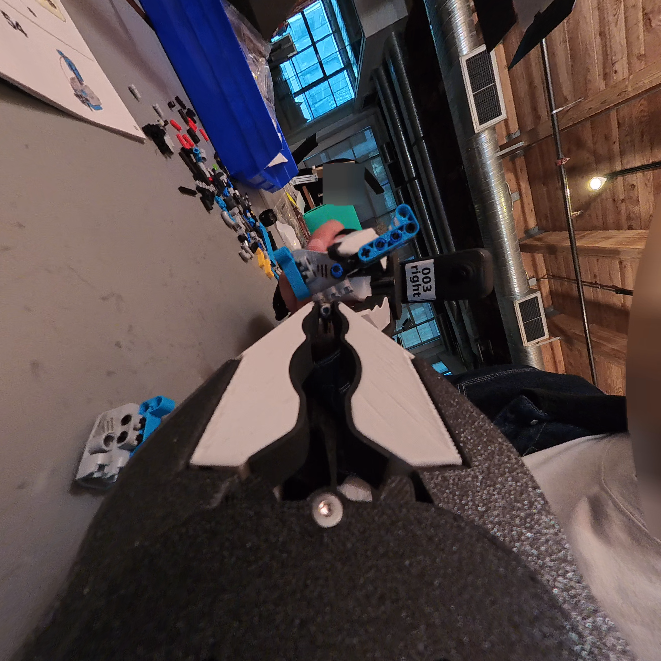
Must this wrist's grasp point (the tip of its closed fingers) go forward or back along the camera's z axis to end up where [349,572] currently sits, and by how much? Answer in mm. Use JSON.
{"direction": "back", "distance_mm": 109}

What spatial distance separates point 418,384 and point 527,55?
461.2 centimetres

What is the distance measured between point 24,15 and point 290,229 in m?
0.54

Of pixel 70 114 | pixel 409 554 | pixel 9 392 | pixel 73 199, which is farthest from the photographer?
pixel 70 114

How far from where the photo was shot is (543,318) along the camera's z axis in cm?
359.8

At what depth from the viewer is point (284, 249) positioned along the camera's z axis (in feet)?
0.50

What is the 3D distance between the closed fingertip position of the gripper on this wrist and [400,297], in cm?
14.9

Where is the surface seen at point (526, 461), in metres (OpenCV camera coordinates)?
(0.209, 0.139, 0.296)

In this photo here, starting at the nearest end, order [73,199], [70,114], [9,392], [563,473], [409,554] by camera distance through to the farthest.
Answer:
[409,554]
[9,392]
[73,199]
[70,114]
[563,473]

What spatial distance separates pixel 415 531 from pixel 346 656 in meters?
0.02

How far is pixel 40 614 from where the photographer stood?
0.08 metres

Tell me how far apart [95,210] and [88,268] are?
0.146 ft

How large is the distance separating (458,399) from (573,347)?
4.98 meters

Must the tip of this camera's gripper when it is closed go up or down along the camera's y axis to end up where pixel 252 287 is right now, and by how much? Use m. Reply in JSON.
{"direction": "up", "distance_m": 0.041}

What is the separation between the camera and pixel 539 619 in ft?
0.13

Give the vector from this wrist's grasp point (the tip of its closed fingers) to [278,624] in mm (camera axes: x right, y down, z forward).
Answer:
(-7, 56, -114)

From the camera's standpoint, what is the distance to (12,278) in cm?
11.2

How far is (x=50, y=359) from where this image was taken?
0.372 feet

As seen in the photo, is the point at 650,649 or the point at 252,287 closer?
the point at 650,649

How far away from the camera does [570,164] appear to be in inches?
118.16

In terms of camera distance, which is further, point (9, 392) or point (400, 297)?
point (400, 297)

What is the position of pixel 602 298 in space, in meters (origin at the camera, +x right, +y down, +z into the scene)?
(3.255, -0.385, 3.317)

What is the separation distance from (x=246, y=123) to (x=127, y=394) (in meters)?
0.45

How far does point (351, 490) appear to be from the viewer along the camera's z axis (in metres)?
0.34

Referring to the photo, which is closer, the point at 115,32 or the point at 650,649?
the point at 650,649

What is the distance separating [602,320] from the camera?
343.7 centimetres

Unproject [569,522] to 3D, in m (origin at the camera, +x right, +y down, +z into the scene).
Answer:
(0.212, 0.170, 0.246)
